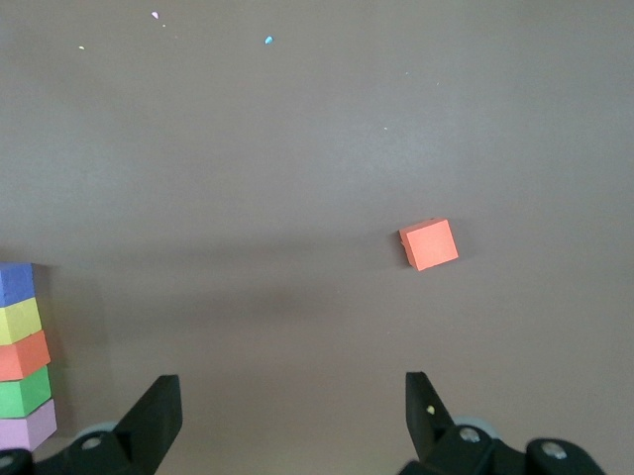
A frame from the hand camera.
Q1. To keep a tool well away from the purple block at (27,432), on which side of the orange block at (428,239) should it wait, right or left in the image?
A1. right

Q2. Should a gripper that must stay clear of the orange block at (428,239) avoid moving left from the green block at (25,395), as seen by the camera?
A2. no

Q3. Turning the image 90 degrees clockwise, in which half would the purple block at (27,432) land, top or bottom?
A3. top

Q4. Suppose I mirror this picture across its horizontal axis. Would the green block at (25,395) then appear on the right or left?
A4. left

